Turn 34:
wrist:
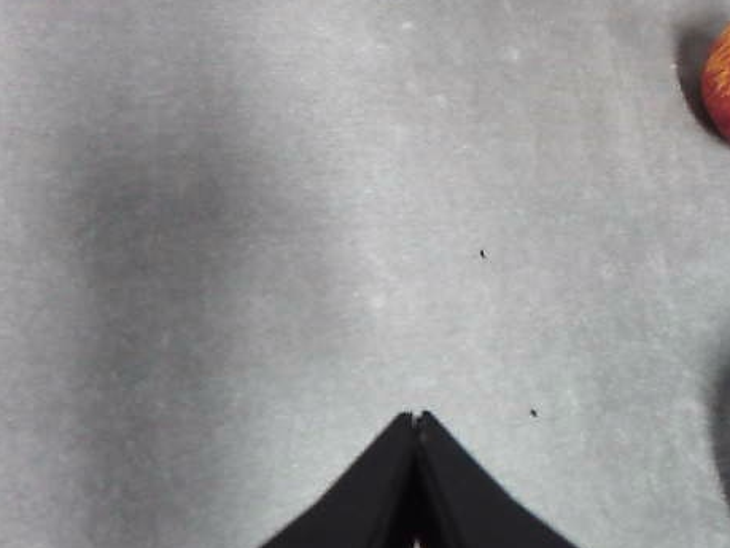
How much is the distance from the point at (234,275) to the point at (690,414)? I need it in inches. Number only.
8.4
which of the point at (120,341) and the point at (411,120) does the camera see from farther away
point at (411,120)
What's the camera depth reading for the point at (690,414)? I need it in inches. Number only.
12.7
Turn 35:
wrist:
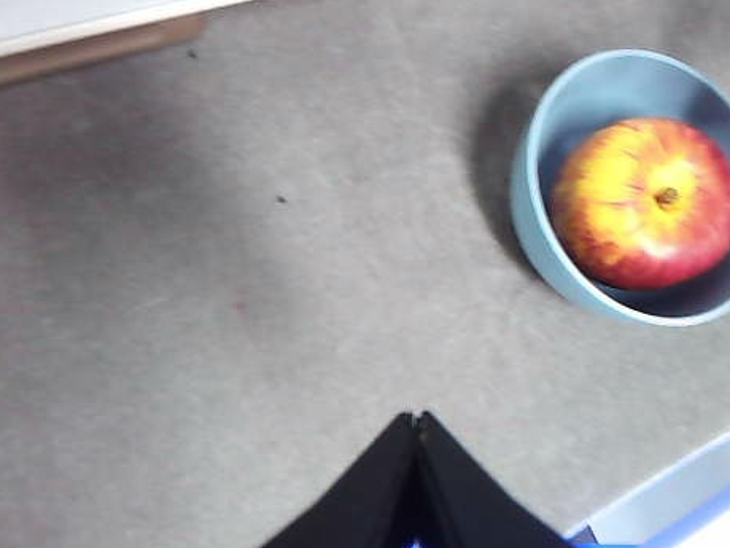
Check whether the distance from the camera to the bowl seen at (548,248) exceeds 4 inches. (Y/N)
Y
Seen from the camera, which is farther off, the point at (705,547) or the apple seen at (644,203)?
point at (705,547)
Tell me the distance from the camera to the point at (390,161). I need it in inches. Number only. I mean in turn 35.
13.0
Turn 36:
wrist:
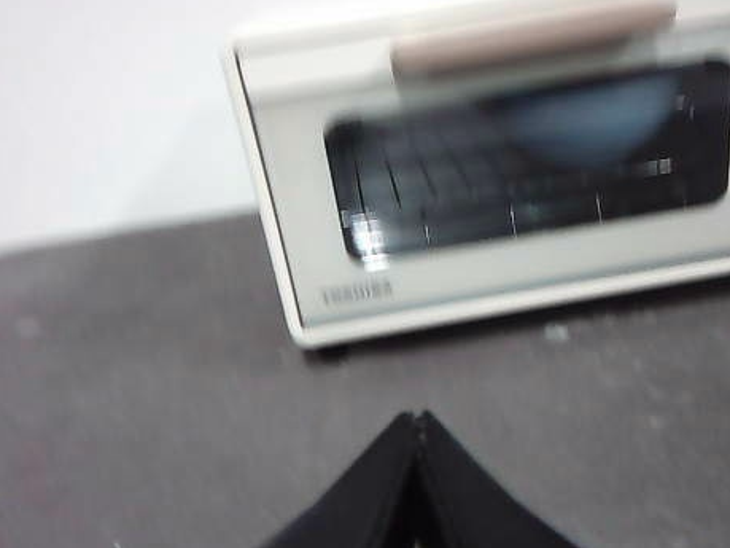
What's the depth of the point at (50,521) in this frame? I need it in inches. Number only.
14.3
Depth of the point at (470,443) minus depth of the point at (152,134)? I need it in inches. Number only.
-14.0
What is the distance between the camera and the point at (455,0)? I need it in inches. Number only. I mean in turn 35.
14.2
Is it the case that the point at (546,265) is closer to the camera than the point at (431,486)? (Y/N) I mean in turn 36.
N
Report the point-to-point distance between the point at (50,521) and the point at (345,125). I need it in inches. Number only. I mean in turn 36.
9.6
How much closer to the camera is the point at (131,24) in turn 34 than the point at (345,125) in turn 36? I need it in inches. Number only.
2.4
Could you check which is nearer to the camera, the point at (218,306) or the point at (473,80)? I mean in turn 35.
point at (218,306)
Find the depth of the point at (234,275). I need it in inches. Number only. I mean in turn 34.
11.4
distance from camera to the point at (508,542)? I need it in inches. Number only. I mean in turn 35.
3.3
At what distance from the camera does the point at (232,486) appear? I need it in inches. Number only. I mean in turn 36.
14.3
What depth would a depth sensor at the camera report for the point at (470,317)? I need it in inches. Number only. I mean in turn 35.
12.7
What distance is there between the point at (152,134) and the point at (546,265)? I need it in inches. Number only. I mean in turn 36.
17.7
